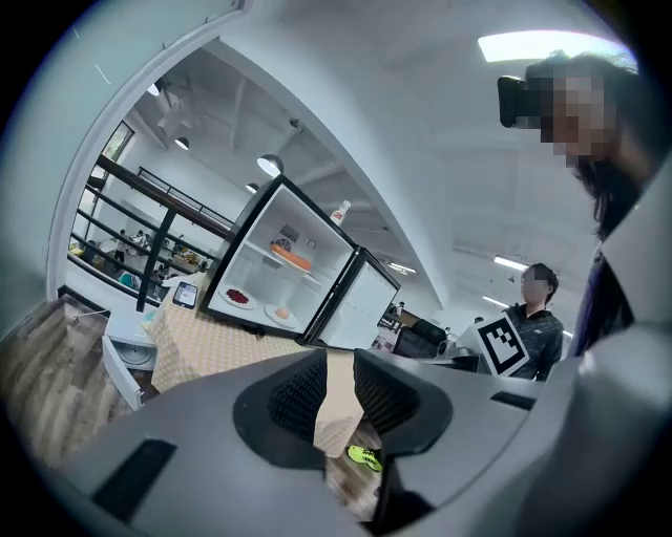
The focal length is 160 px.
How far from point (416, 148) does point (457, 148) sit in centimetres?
64.1

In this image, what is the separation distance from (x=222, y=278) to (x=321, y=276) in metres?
0.403

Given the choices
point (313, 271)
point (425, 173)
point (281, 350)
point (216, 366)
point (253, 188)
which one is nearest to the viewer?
point (216, 366)

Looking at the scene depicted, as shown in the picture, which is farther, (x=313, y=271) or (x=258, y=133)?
(x=258, y=133)

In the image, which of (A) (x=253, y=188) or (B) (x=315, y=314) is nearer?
(B) (x=315, y=314)

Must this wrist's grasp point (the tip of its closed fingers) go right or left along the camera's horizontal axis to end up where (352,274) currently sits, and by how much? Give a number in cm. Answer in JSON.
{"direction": "right", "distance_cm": 4.9}

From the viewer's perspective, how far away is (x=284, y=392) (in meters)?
0.064

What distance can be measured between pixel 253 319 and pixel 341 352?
48.4cm

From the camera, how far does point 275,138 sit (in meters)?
2.551

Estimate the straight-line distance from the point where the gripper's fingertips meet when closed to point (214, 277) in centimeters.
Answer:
43.8

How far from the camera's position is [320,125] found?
1.109 meters

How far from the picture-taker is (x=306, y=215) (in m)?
0.553

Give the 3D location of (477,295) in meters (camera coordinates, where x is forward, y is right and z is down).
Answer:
(4.495, 4.900, 0.895)

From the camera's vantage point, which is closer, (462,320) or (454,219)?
(454,219)

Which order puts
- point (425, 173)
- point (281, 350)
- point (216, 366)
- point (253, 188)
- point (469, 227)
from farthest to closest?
point (253, 188)
point (469, 227)
point (425, 173)
point (281, 350)
point (216, 366)

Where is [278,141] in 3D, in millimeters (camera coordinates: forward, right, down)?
(2599, -1207, -2639)

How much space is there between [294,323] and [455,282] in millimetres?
5736

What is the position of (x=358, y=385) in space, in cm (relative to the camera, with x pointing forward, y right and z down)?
(9.9, 1.5, 8.3)

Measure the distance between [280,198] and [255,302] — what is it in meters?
0.405

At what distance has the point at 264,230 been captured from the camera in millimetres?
609

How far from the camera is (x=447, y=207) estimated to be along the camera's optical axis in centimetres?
273.3

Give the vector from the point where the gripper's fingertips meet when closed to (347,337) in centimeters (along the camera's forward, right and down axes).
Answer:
(59.9, 3.4, 26.3)

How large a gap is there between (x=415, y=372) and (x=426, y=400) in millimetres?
21

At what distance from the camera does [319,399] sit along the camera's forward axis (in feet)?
0.312

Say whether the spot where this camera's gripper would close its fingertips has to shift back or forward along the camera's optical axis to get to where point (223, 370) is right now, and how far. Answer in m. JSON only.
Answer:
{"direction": "forward", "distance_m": 0.180}

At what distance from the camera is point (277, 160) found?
91.23 inches

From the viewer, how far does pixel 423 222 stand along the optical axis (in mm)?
2465
